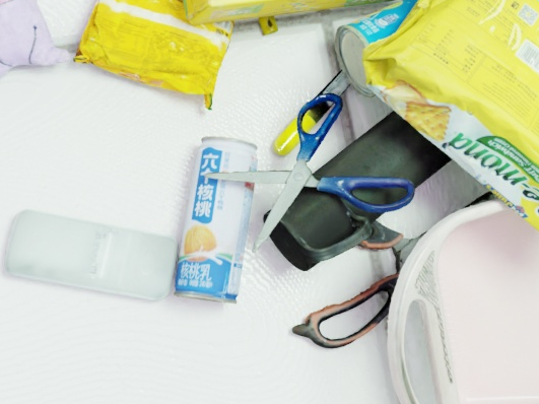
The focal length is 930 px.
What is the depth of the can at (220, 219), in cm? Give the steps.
Edges: (226, 137), (205, 299)
Actual span parallel to the image plane ~ 13.6 cm
Span in the image = sqrt((226 - 205)**2 + (299 - 137)**2) = 163 px
Depth = focal length * actual span / span in the image = 930 * 13.6 / 163 = 77.6 cm
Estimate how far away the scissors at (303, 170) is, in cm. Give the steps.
Edges: (214, 178), (344, 88)
Actual span parallel to the image plane ~ 12.8 cm
Span in the image = sqrt((344 - 214)**2 + (178 - 88)**2) = 158 px
Depth = focal length * actual span / span in the image = 930 * 12.8 / 158 = 75.3 cm
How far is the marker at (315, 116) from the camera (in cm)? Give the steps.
Edges: (347, 75), (276, 154)
Actual span parallel to the image plane ~ 9.6 cm
Span in the image = sqrt((347 - 276)**2 + (154 - 75)**2) = 106 px
Depth = focal length * actual span / span in the image = 930 * 9.6 / 106 = 84.2 cm
